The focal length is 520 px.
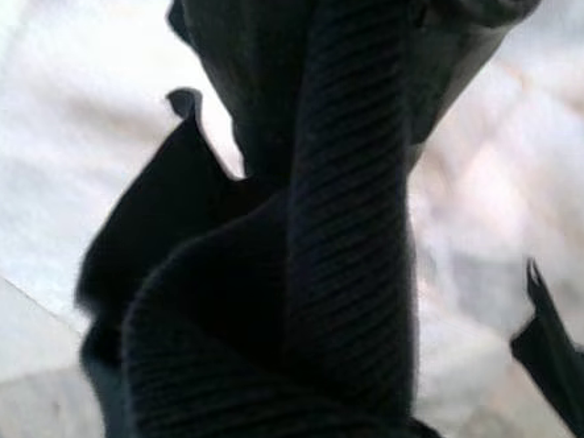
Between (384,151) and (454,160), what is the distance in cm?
71.4

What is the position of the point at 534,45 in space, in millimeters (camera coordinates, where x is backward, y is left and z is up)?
(-661, -311, 223)

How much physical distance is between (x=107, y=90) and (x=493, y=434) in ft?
3.004

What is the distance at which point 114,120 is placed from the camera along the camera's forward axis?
27.12 inches

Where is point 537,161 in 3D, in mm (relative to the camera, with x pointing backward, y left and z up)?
(-734, -350, 82)

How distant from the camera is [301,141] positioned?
0.188 feet

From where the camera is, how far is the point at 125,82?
66.7cm

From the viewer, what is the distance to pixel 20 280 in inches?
32.36

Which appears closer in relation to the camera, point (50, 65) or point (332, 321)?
point (332, 321)

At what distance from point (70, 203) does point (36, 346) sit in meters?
0.295

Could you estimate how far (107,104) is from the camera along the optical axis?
2.229 ft

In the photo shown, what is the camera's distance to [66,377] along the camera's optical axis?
925 millimetres

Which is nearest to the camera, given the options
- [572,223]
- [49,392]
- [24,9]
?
[24,9]

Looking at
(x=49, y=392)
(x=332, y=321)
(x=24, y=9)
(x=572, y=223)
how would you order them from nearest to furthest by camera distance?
(x=332, y=321) → (x=24, y=9) → (x=572, y=223) → (x=49, y=392)

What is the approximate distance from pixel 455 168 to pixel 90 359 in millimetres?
696

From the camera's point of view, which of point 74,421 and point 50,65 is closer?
point 50,65

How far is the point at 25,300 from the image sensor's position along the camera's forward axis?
0.841 meters

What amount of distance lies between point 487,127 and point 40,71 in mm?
583

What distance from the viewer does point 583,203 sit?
768mm

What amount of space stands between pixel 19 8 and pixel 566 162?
741 mm

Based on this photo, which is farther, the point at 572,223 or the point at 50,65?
the point at 572,223

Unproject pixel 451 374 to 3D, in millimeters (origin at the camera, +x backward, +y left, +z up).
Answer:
(-918, -283, -275)

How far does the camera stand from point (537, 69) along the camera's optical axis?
67.4 cm
